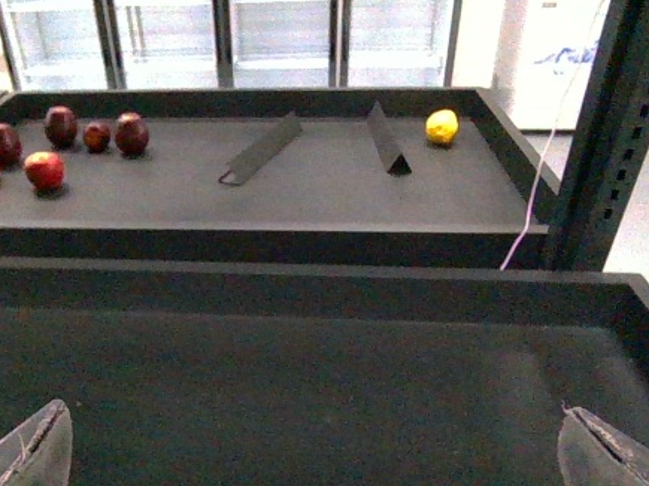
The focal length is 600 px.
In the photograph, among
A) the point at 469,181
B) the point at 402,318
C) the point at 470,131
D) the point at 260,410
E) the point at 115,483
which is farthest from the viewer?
the point at 470,131

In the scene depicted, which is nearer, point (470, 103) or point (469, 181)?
point (469, 181)

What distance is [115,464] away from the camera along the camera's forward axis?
0.567m

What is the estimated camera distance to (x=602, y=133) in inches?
29.90

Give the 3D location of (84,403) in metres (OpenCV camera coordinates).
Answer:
(-0.273, 0.182, 0.640)

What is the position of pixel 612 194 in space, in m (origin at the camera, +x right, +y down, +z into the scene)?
(0.353, -0.058, 0.776)

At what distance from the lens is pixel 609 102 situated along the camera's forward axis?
0.738 meters

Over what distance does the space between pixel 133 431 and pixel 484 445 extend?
1.212 feet

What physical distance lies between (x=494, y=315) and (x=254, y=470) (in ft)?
1.283

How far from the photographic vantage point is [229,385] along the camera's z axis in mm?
677

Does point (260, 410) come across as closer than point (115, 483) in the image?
No

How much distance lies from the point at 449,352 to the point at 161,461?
1.224ft

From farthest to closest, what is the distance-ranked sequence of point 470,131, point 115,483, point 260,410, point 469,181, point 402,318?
point 470,131 → point 469,181 → point 402,318 → point 260,410 → point 115,483

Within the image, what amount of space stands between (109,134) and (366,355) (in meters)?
0.909

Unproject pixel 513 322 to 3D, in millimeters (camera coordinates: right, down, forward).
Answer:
(248, 107, 804)

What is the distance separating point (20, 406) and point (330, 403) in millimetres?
354

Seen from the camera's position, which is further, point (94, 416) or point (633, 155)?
point (633, 155)

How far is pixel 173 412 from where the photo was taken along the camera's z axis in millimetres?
634

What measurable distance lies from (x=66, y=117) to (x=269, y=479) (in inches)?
42.10

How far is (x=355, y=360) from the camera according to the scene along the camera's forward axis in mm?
729

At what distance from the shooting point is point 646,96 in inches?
27.85

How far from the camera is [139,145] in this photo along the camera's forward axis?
1289 millimetres

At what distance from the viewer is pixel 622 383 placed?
712 mm
